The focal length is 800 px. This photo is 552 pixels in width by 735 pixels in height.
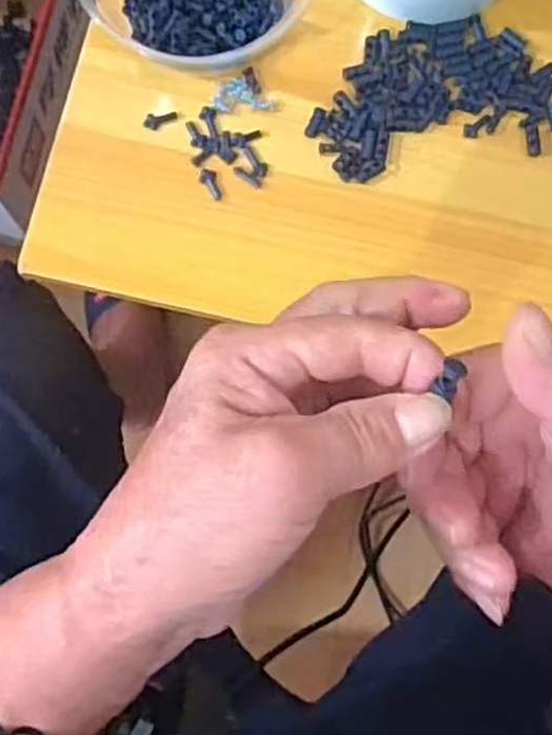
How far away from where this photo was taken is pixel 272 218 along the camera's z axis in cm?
47.4

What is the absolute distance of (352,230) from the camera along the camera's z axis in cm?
47.6

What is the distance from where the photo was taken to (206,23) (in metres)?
0.467

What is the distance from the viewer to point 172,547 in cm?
22.8

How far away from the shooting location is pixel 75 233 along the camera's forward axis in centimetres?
46.3

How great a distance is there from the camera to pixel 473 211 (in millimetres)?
478

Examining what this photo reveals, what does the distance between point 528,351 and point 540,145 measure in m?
0.305

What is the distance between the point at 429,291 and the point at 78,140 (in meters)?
0.278

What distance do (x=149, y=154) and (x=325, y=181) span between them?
0.349ft

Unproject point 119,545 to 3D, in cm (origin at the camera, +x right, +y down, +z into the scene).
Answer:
(-4.4, 5.0, 23.4)

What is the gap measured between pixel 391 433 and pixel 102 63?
34.3 centimetres

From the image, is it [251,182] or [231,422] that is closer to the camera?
[231,422]

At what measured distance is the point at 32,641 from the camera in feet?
0.784

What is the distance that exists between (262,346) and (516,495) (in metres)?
0.118

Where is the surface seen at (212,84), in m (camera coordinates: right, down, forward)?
(-0.038, -0.172, 0.476)

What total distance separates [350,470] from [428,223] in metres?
0.277

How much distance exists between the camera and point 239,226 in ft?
1.552

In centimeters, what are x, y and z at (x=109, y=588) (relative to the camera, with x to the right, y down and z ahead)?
(-4.7, 6.2, 23.5)

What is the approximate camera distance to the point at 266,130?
47.6 cm

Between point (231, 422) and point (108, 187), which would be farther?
point (108, 187)

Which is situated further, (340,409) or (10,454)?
(10,454)
